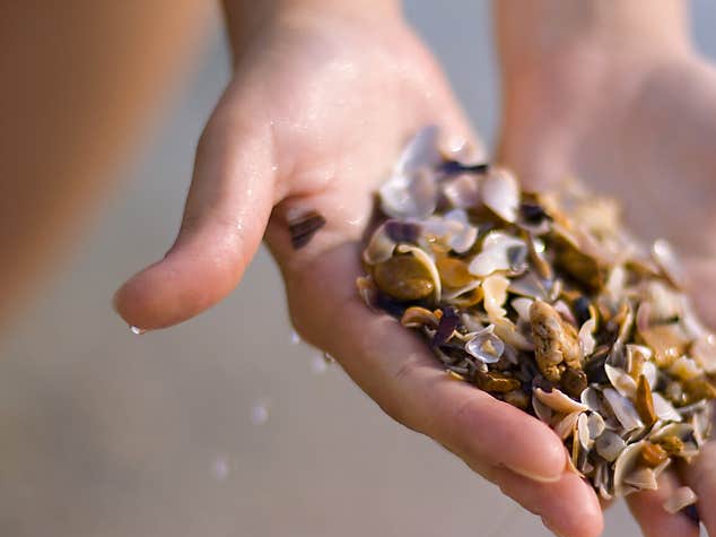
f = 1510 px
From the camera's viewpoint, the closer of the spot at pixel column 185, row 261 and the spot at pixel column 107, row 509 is the spot at pixel column 185, row 261.
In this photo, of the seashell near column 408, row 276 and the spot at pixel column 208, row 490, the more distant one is the spot at pixel column 208, row 490.
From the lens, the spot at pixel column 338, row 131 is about 45.0 cm away.
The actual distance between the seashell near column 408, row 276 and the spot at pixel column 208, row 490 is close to 23.3 cm.
